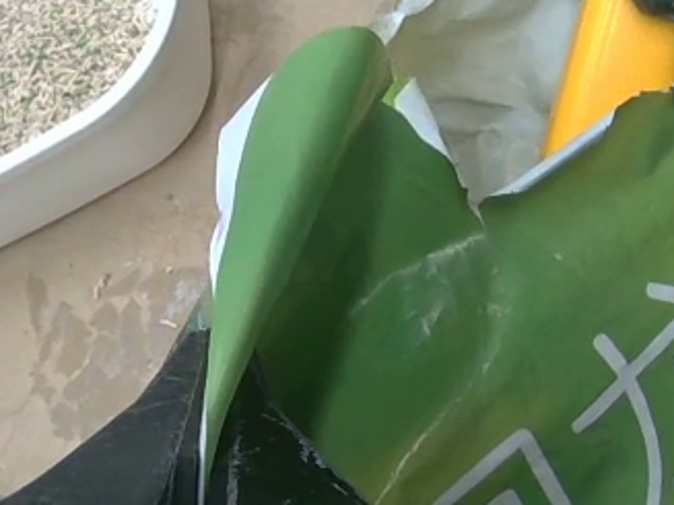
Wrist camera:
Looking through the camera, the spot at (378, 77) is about 0.13 metres away.
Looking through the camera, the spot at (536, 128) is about 0.18 metres away.
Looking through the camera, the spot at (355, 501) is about 0.08 metres away.
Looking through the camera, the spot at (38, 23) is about 0.44 metres away.
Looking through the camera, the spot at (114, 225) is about 0.40 metres away.
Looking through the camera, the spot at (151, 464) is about 0.09 metres away.
